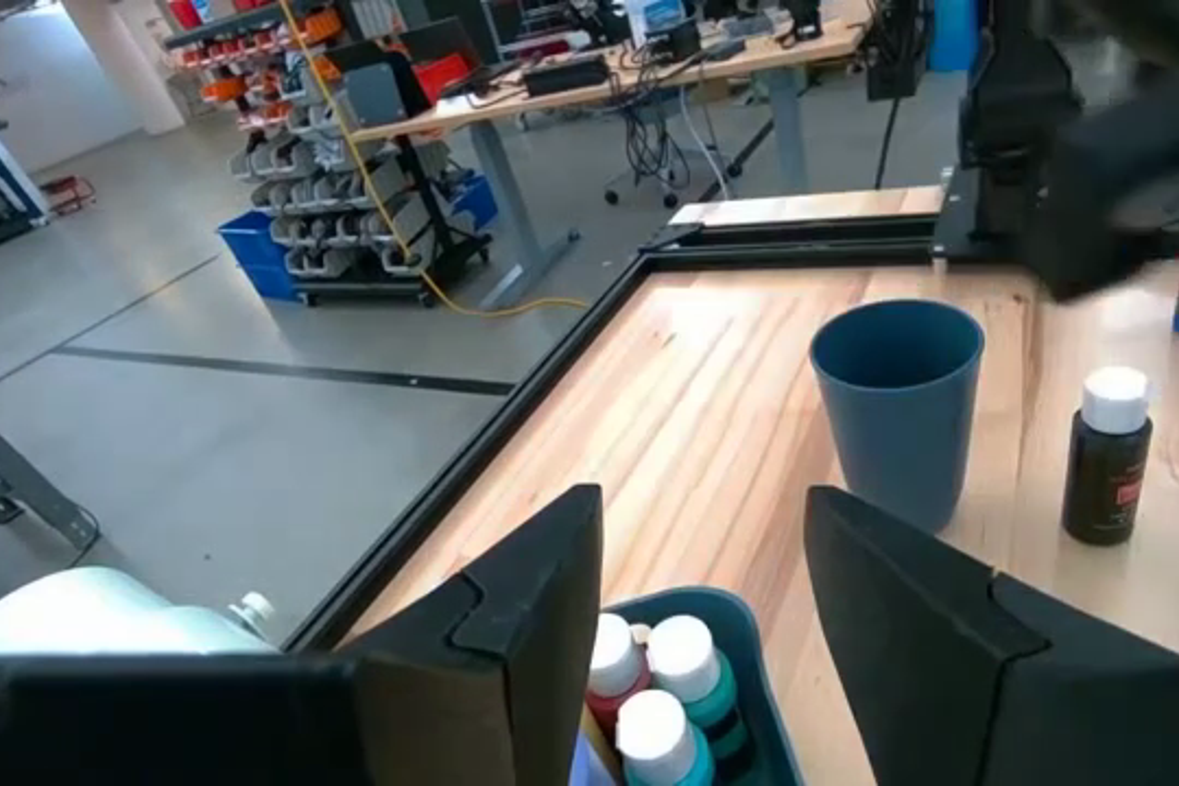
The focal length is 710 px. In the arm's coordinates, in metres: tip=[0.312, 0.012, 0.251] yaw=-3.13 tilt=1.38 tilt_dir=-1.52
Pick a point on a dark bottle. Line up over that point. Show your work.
Dark bottle: pixel (1110, 455)
Where the gripper would land: below the picture
Offset right in the picture ≈ 0.190 m
Offset up in the picture ≈ 0.202 m
Picture right, in the arm's axes = (cos(yaw), sin(yaw)) = (cos(-3.13), sin(-3.13)) = (-1.000, -0.012)
Picture up, in the arm's axes = (-sin(yaw), cos(yaw)) = (0.012, -1.000)
Move = offset right × picture right + offset up × picture up = 0.190 × (-1.000, -0.012) + 0.202 × (0.012, -1.000) = (-0.188, -0.204) m
Target = tip + move = (0.312, 0.012) + (-0.188, -0.204) = (0.124, -0.192) m
Distance to move = √((-0.188)² + (-0.204)²) = 0.277 m
Lined up before moving (within 0.02 m)? 0.277 ≥ 0.02, so no
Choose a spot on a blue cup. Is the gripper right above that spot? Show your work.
Blue cup: pixel (898, 409)
Where the gripper would land: below the picture
Offset right in the picture ≈ 0.089 m
Offset up in the picture ≈ 0.212 m
Picture right, in the arm's axes = (cos(yaw), sin(yaw)) = (cos(-3.13), sin(-3.13)) = (-1.000, -0.012)
Picture up, in the arm's axes = (-sin(yaw), cos(yaw)) = (0.012, -1.000)
Move = offset right × picture right + offset up × picture up = 0.089 × (-1.000, -0.012) + 0.212 × (0.012, -1.000) = (-0.086, -0.213) m
Target = tip + move = (0.312, 0.012) + (-0.086, -0.213) = (0.226, -0.201) m
Distance to move = √((-0.086)² + (-0.213)²) = 0.230 m
Lined up (within 0.02 m)? 0.230 ≥ 0.02, so no
